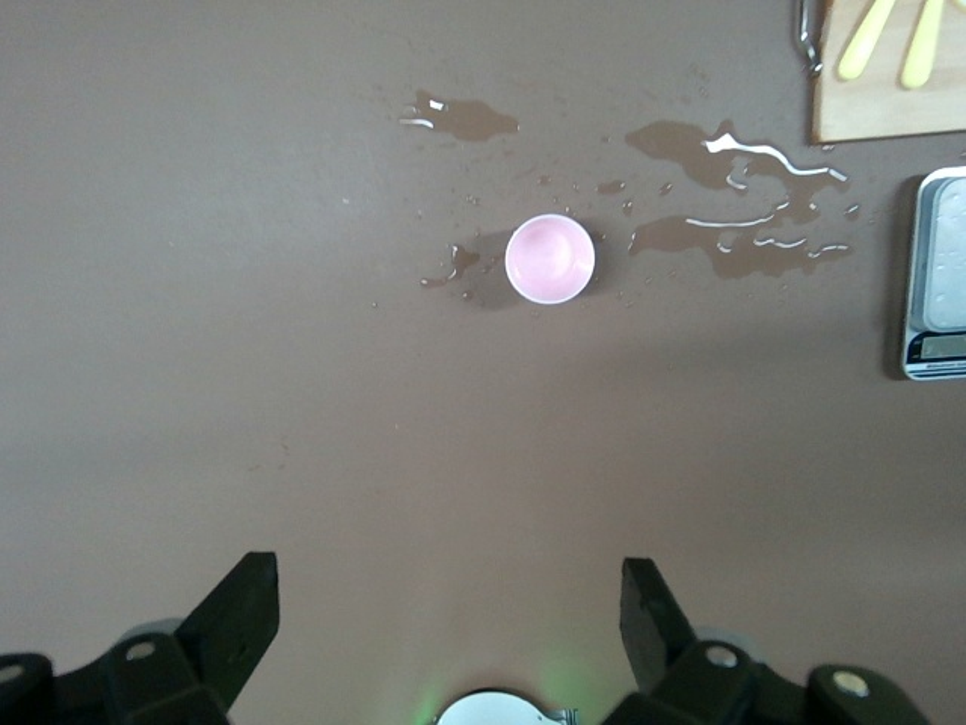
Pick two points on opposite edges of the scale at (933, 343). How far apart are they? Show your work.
Actual span ≈ 20.0 cm
Opposite edges: (933, 172), (933, 378)
Span in the image = 378 − 172 = 206 px
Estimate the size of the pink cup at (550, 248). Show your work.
Actual span ≈ 8.3 cm
Opposite edges: (550, 215), (550, 304)
Span in the image = 304 − 215 = 89 px
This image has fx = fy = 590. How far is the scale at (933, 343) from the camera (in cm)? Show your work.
Depth = focal length × actual span ÷ span in the image = 590 × 20.0 ÷ 206 = 57.3 cm
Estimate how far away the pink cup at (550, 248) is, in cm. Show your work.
Depth = focal length × actual span ÷ span in the image = 590 × 8.3 ÷ 89 = 55.0 cm
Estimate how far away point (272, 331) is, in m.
0.616
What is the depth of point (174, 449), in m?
0.653
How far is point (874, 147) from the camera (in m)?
0.555
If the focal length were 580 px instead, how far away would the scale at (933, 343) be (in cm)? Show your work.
Depth = focal length × actual span ÷ span in the image = 580 × 20.0 ÷ 206 = 56.3 cm
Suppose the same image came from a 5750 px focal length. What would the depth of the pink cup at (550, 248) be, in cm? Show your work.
Depth = focal length × actual span ÷ span in the image = 5750 × 8.3 ÷ 89 = 536.2 cm
